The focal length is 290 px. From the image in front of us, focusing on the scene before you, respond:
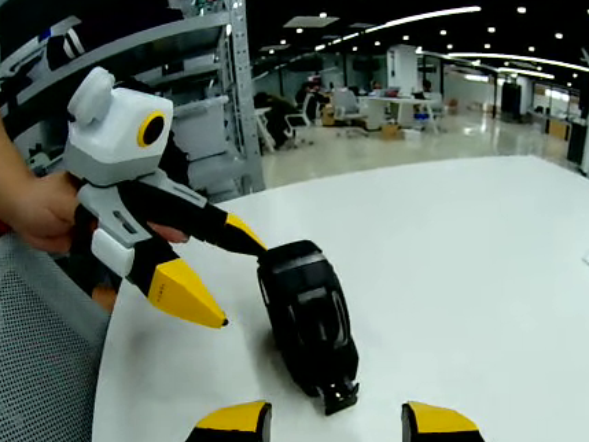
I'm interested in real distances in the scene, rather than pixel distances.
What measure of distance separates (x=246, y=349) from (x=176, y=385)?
6.9cm

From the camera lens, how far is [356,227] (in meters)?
0.391

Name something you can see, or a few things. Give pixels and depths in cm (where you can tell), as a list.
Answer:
- tape measure [308, 317]: 16.6 cm
- mesh chair [4, 364]

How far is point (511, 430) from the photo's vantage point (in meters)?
0.108

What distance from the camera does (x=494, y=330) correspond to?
18.4 centimetres

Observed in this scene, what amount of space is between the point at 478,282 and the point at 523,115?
657.4 cm

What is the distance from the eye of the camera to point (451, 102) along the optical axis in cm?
488.8

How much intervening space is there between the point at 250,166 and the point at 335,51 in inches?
222.77

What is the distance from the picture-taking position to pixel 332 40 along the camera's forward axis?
5401 millimetres

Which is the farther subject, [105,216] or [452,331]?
[452,331]

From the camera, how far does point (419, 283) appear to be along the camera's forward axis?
0.850 feet

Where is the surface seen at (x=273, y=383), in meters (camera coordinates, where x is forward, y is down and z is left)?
(0.189, 0.117, 0.018)

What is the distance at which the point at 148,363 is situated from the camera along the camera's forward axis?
0.222m

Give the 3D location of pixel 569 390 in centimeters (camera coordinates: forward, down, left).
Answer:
(11.1, 11.9, -19.7)

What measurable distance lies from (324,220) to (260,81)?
597.7 cm

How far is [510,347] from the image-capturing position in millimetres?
165

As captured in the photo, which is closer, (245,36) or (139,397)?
(139,397)
